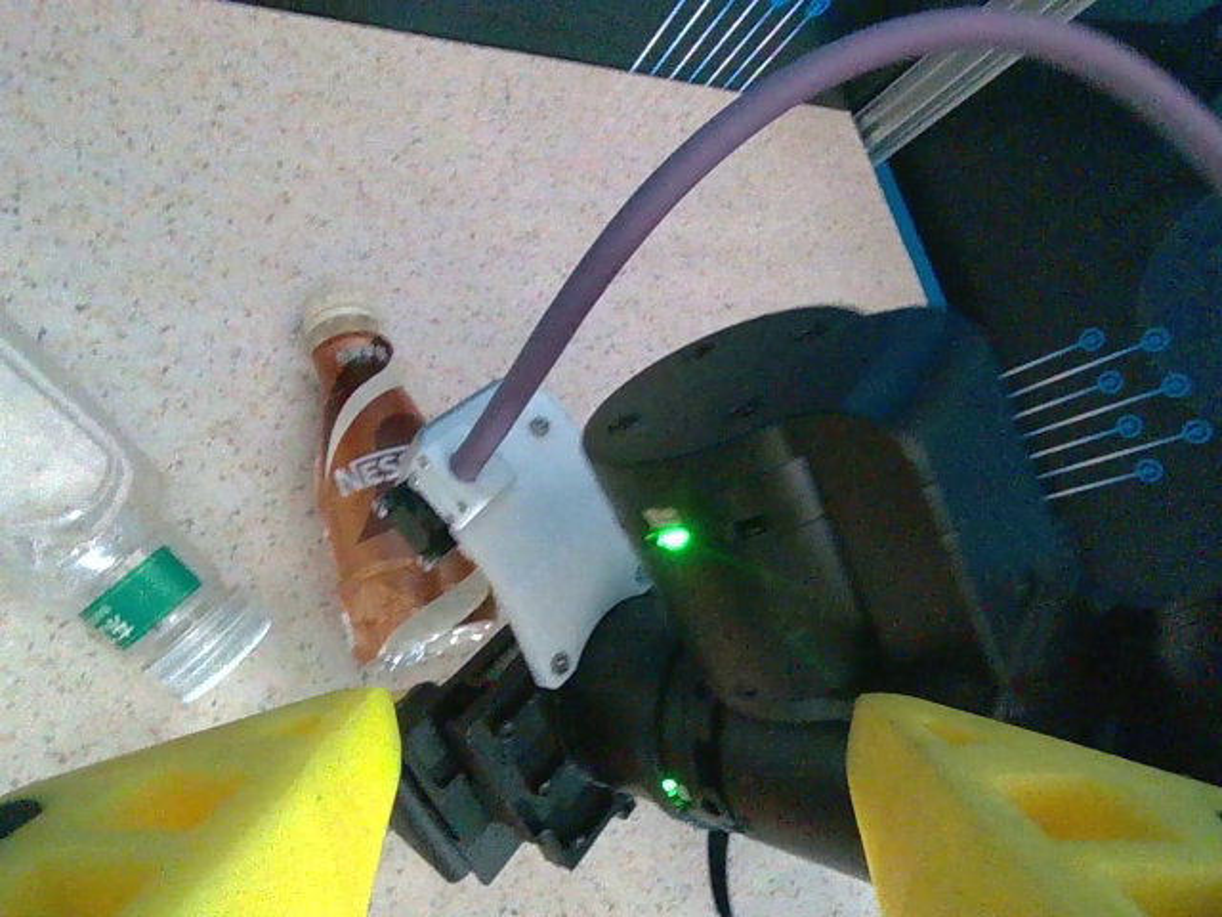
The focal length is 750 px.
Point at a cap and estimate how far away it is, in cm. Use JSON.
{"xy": [337, 310], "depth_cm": 34.3}
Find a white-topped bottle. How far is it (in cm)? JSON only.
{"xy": [86, 539], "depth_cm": 23.5}
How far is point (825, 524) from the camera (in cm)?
11.8
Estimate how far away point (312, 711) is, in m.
0.082
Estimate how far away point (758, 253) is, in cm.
53.7
